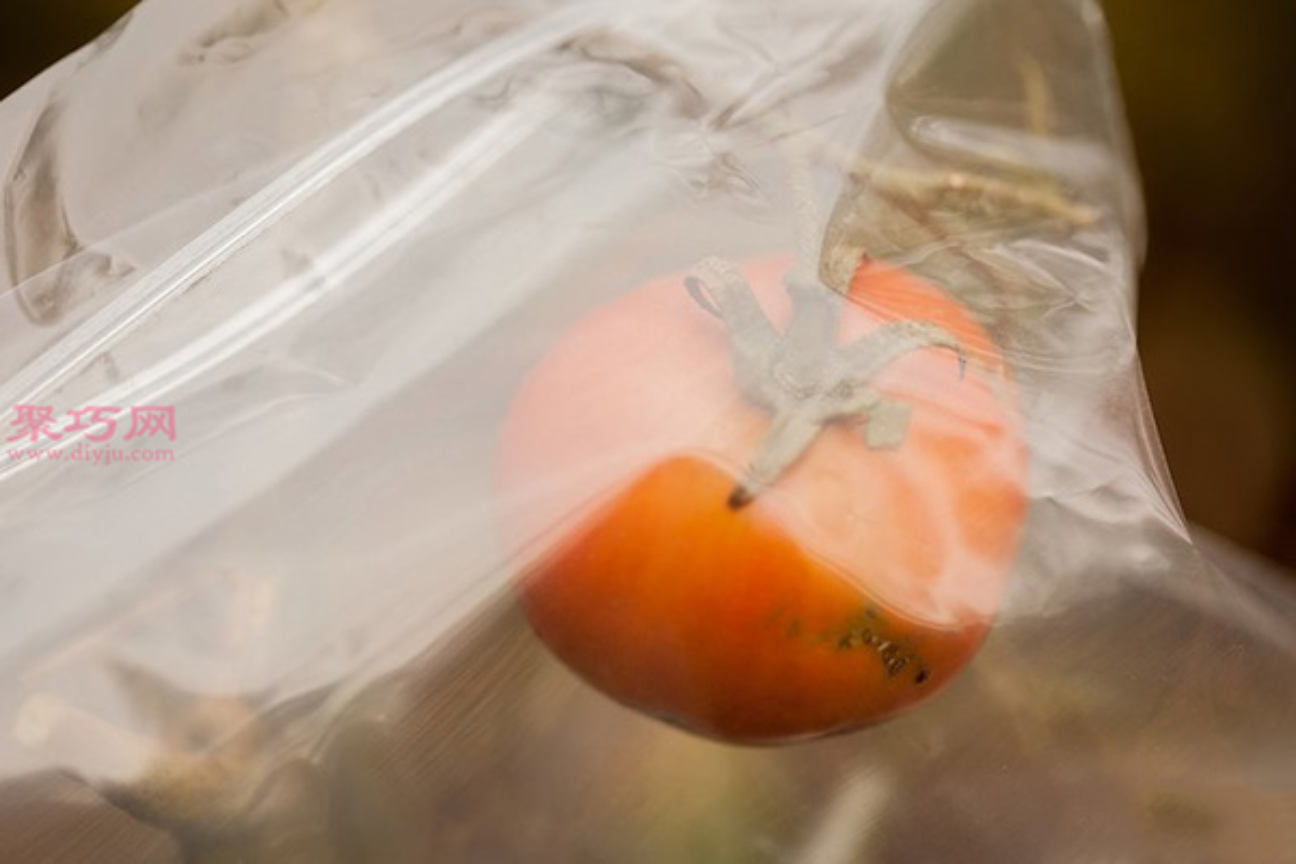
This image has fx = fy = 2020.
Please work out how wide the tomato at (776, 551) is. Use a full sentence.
Side to side, the width of the tomato at (776, 551) is about 2.3 inches.

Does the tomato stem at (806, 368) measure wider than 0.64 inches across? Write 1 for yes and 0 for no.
1

